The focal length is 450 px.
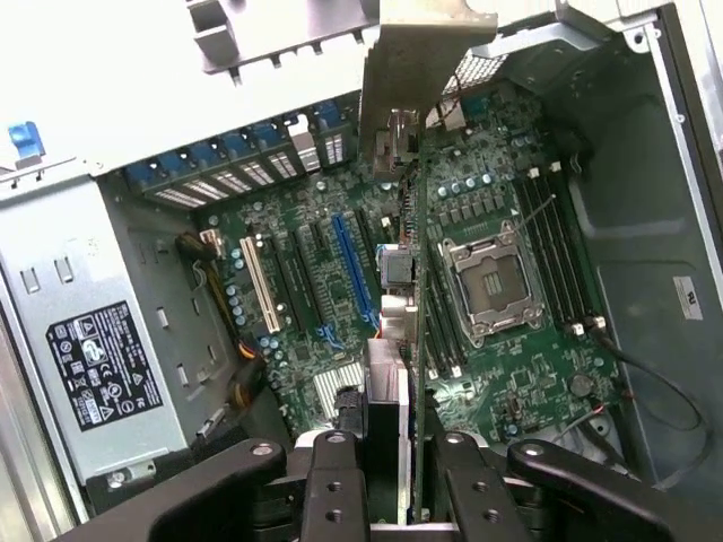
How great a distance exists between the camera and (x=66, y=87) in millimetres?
403

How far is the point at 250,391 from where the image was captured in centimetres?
33.3

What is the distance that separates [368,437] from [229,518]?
38mm

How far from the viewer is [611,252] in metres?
0.37

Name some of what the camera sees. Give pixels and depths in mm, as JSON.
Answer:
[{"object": "bracket", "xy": [427, 69], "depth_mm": 103}]

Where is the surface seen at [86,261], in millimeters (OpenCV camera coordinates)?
(-155, -9, 249)

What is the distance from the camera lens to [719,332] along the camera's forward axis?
0.28 metres

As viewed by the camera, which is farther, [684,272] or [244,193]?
[244,193]

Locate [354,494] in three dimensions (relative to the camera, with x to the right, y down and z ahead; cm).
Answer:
(-0.1, 4.0, 8.2)

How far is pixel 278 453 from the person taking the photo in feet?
0.33

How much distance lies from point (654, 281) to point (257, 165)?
301mm

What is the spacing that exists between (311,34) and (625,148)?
28.2 centimetres

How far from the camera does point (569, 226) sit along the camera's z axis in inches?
15.69

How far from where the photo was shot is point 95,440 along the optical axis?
253 mm

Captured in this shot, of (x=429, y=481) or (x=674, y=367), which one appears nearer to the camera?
(x=429, y=481)

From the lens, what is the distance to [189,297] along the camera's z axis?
0.33 m

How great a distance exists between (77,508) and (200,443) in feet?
0.24

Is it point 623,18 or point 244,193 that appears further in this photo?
point 244,193
